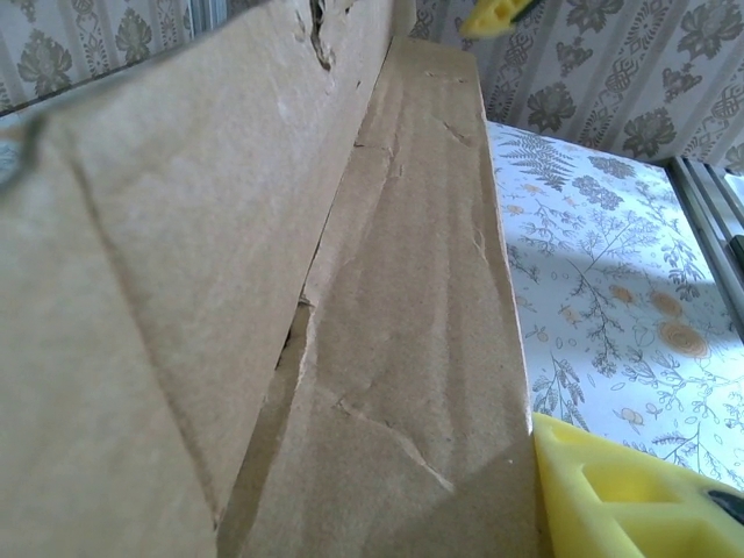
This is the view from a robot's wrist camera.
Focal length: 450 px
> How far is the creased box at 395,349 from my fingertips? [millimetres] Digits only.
24
